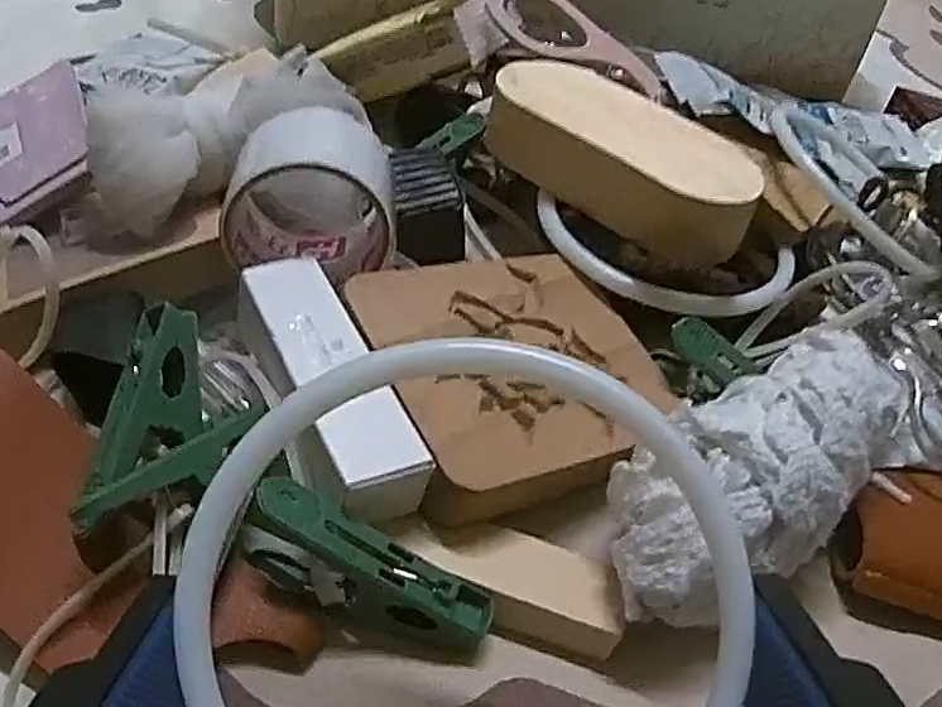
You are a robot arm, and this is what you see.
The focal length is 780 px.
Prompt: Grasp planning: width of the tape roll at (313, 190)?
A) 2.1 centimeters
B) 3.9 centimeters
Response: B

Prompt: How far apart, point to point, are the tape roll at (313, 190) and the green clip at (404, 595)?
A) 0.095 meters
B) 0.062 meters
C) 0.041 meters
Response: A

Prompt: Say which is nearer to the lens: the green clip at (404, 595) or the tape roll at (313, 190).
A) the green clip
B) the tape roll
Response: A

